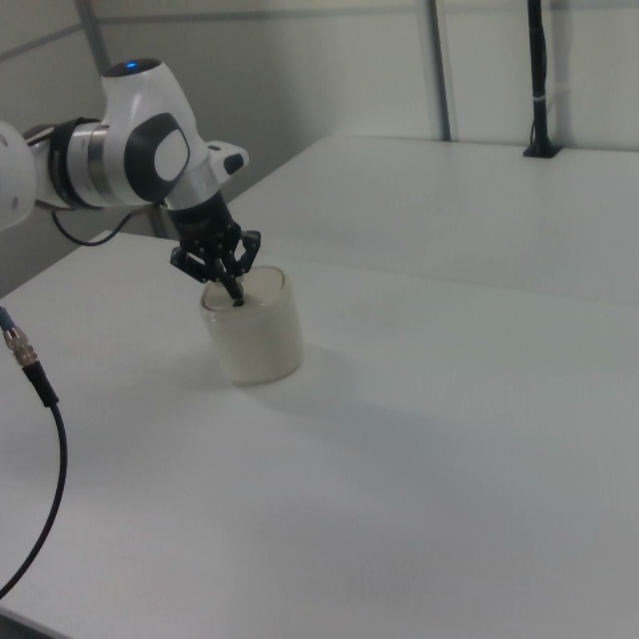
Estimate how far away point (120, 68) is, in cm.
94.3
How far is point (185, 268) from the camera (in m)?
1.13
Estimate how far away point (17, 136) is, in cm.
71.4
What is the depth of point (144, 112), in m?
0.92
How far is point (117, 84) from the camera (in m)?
0.92
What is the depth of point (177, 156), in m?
0.94
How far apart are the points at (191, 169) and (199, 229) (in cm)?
8.8
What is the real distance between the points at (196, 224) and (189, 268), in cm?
9.7
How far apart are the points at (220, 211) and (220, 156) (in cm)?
7.2
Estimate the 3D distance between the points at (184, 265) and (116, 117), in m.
0.27
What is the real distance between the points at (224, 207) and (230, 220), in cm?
2.3
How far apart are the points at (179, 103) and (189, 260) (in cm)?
24.8
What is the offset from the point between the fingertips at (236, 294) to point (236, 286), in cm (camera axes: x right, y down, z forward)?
0.5, -1.1, -2.3
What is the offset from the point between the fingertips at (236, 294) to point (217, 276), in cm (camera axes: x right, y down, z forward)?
-1.7, -2.5, -4.1
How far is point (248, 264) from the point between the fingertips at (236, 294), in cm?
7.0
